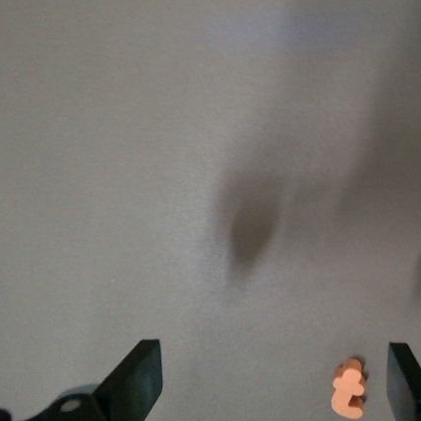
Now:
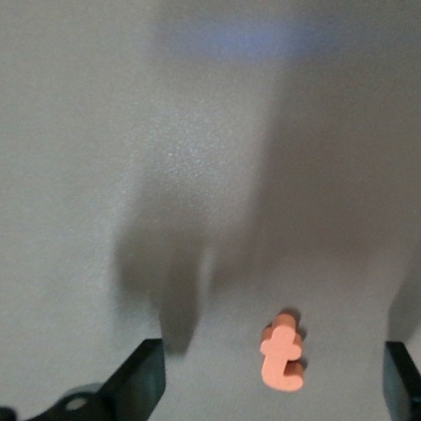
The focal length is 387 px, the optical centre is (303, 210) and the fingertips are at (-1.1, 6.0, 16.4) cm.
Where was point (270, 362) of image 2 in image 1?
[339, 395]
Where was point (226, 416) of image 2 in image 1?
out of view
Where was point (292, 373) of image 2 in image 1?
[354, 405]
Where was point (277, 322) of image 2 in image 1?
[347, 365]
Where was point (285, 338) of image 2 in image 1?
[352, 378]
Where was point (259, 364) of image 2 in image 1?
[330, 394]
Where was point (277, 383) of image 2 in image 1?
[342, 411]
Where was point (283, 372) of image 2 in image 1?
[347, 403]
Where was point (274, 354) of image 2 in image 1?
[342, 389]
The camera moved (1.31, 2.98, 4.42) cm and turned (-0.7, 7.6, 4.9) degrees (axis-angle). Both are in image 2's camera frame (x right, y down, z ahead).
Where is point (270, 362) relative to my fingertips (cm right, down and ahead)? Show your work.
Match in image 1: (339, 395)
Lens distortion: small
Without the rotation = (339, 395) rotated by (0.7, -7.6, -4.9) degrees = (303, 387)
Parallax in x = 303 - 270 = 33 px
Pixels from centre = 303 - 303 = 0 px
Depth = (focal length × move right - pixels from centre × move ahead) / parallax = (387 × 1.31 - 0 × 4.42) / 33 = (506.97 - 0) / 33 = 506.97 / 33 = 15.4 cm
Right of the camera = (x - centre x) × depth / focal length = (270 - 303) × 15.4 / 387 = -1.3 cm
Down from the camera = (y - centre y) × depth / focal length = (362 - 210) × 15.4 / 387 = 6.0 cm
From the fingertips = (right, down, depth) - fingertips = (-1.3, 6.0, 15.4) - (-1.1, 6.0, 16.4) = (-0.2, 0.0, -1.0) cm
Between the fingers? yes
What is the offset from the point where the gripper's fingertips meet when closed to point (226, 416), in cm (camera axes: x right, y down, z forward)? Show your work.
Match in image 1: out of view, so can't triangulate
Depth ≈ 16.9 cm
Right of the camera = (x - centre x) × depth / focal length = (226 - 303) × 16.9 / 387 = -3.4 cm
Down from the camera = (y - centre y) × depth / focal length = (416 - 210) × 16.9 / 387 = 9.0 cm
From the fingertips = (right, down, depth) - fingertips = (-3.4, 9.0, 16.9) - (-1.1, 6.0, 16.4) = (-2.3, 3.0, 0.5) cm
Between the fingers? no
